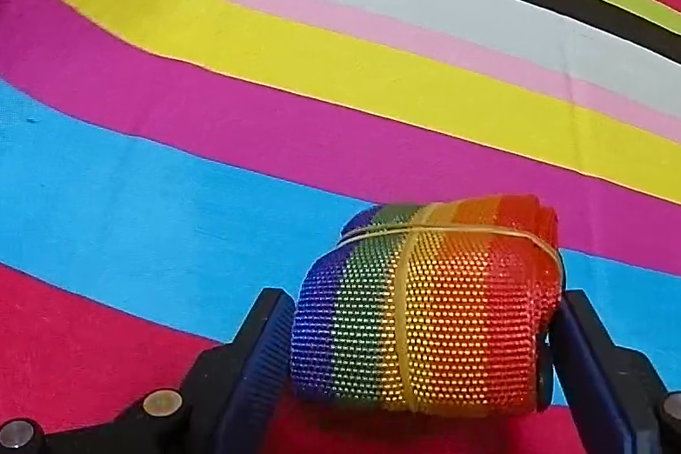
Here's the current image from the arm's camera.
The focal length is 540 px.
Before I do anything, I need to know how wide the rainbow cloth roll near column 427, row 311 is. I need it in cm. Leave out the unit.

5.5

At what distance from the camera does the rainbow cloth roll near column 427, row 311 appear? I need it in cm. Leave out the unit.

10.4

